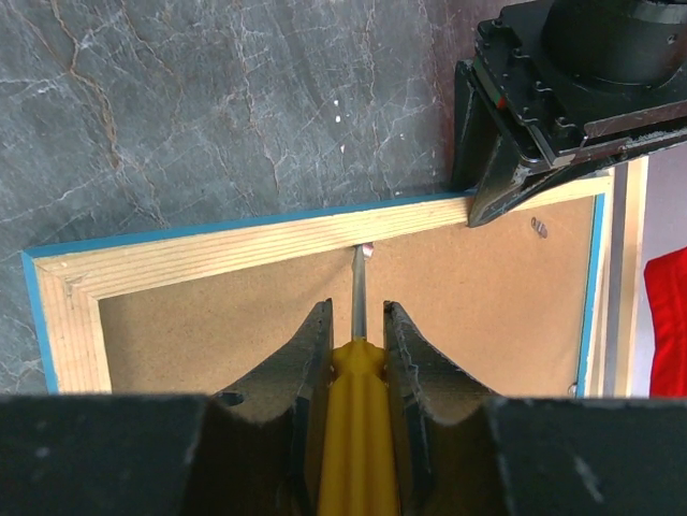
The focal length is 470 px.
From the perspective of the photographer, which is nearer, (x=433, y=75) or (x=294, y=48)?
(x=294, y=48)

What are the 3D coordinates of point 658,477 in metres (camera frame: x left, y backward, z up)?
(-0.021, -0.029, -0.014)

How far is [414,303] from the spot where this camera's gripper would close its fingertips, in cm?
11.8

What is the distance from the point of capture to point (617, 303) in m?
0.437

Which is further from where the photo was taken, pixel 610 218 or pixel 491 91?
pixel 610 218

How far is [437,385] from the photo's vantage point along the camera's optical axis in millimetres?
80

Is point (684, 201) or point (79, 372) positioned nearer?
point (79, 372)

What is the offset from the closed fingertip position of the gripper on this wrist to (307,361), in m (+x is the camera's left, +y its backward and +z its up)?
(0.013, 0.055, -0.004)

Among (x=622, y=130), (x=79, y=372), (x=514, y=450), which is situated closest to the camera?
(x=514, y=450)

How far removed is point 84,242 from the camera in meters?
0.152

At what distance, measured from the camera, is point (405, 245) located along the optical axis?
0.248 metres

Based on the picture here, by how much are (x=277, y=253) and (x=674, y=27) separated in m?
0.163

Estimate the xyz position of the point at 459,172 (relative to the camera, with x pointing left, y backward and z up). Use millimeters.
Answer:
(-68, -267, 50)

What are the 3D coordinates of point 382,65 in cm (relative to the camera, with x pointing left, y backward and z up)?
(-2.0, -23.0, 9.6)

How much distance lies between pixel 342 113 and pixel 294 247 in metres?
0.072

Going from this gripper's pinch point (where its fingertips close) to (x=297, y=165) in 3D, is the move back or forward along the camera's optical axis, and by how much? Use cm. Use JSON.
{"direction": "forward", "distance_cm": 5.8}

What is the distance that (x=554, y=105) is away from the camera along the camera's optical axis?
0.597 ft

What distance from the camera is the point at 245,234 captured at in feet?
0.579

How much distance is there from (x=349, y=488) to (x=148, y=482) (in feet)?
0.197

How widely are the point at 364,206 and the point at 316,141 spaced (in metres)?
0.038

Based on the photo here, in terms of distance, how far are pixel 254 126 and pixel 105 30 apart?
0.059m

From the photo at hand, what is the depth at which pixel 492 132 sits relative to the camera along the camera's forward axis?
0.237m

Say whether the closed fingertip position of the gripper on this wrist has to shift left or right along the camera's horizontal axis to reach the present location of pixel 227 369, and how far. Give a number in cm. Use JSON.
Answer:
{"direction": "left", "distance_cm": 5.2}

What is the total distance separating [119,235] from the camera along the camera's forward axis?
16.2 centimetres

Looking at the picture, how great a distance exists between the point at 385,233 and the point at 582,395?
344 millimetres

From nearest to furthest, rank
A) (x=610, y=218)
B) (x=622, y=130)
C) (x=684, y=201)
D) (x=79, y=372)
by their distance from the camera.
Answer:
(x=79, y=372), (x=622, y=130), (x=684, y=201), (x=610, y=218)

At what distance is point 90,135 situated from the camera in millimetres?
153
